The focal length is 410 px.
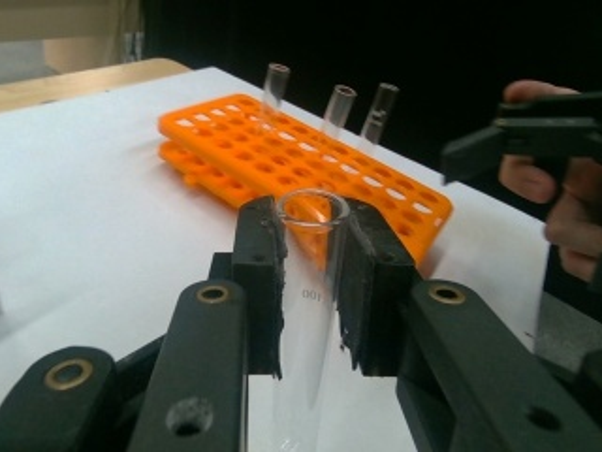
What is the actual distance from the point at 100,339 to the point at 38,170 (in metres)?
0.180

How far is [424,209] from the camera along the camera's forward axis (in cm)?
35.2

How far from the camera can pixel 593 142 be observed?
0.748 feet

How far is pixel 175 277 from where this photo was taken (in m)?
0.275

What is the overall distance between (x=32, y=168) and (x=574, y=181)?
0.398 meters

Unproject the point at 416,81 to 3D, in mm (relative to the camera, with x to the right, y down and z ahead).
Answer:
(277, -349, 1018)

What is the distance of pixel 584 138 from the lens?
23.0 centimetres

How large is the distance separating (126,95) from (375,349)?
18.69 inches

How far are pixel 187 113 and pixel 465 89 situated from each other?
79.1cm

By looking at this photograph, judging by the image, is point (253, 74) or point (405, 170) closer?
point (405, 170)

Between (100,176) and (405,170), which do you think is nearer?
(100,176)

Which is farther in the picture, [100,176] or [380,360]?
[100,176]

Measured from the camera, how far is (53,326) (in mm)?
221

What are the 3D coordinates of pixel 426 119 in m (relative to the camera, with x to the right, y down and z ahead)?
(0.304, -0.261, 1.033)

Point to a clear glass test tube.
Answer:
(303, 302)

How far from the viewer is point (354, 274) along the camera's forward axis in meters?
0.090

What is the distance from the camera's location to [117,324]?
234mm

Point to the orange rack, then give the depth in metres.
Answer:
(307,161), 0.351 metres

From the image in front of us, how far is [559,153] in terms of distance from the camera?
0.237 metres
